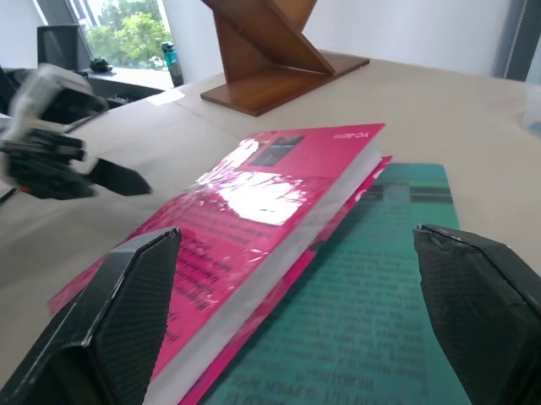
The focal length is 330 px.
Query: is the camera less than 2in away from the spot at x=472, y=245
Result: no
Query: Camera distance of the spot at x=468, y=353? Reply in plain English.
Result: 2.8in or so.
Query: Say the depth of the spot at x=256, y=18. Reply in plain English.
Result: Depth: 19.7in.
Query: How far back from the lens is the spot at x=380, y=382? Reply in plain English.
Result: 5.9in from the camera.
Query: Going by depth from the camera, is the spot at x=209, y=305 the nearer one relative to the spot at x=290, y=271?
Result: yes
